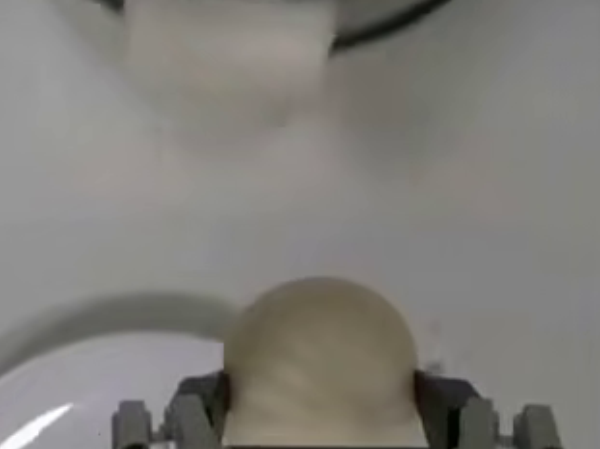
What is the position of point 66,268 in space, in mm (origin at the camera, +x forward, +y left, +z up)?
(445, 166, -32)

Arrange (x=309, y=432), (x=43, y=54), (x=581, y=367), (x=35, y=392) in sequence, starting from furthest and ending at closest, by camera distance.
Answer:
(x=581, y=367) > (x=43, y=54) > (x=35, y=392) > (x=309, y=432)

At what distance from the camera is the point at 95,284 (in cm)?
44.7

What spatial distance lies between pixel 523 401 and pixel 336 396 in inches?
13.29

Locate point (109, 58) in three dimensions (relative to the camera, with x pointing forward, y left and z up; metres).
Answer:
(0.468, 0.142, 0.123)

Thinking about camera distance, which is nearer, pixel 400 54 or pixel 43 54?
pixel 43 54

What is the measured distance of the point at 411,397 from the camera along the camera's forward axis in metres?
0.225

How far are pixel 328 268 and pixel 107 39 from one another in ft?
0.782

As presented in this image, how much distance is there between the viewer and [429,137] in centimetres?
51.0

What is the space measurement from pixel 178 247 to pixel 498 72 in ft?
0.983

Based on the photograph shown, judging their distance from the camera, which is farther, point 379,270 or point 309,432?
point 379,270

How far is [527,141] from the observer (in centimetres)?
52.7

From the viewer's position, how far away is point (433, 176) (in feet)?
1.662

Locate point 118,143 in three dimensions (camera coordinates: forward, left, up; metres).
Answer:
(0.462, 0.133, 0.059)

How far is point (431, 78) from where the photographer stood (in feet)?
1.695

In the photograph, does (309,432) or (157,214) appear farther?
(157,214)

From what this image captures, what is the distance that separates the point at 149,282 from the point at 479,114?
0.295m

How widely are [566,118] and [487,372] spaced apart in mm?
224

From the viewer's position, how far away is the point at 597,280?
51.0cm

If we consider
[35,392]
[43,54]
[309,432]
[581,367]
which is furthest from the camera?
[581,367]

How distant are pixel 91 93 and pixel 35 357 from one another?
19.3 centimetres

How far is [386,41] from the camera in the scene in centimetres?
51.3

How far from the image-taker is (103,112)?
1.517ft
